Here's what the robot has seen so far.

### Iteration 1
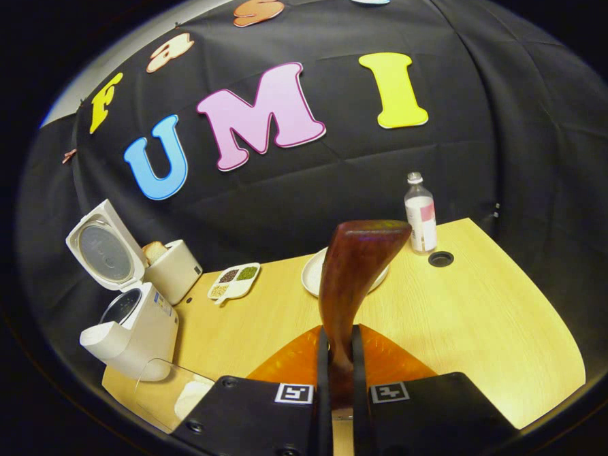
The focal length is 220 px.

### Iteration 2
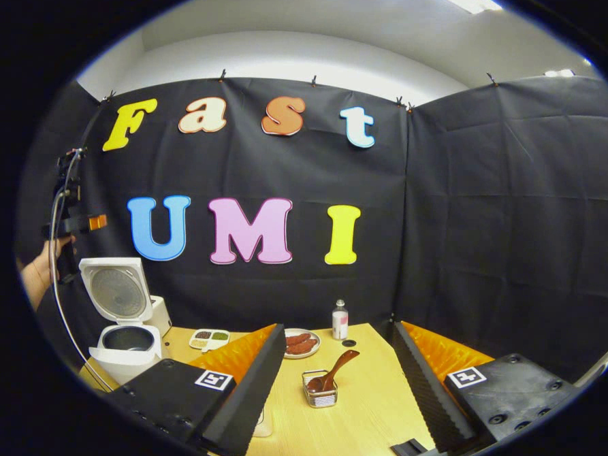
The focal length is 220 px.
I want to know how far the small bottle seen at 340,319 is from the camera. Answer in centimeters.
72.4
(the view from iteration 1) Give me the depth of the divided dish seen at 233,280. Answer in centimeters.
60.2
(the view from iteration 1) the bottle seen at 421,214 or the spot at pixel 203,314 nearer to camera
bottle seen at 421,214
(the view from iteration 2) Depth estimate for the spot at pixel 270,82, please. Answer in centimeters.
93.2
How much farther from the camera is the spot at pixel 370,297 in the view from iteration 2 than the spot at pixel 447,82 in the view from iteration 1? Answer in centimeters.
61.5
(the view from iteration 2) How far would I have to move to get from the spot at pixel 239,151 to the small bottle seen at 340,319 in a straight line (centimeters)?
89.3
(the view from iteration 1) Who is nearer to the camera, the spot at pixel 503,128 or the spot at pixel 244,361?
spot at pixel 244,361
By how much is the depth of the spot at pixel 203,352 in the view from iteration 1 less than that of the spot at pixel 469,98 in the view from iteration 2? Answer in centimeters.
33.5
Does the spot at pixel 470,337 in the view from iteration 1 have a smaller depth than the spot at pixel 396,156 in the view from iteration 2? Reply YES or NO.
YES
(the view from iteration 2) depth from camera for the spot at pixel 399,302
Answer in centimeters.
102.7
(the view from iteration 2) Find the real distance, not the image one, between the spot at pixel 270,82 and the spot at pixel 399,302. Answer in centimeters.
153.3
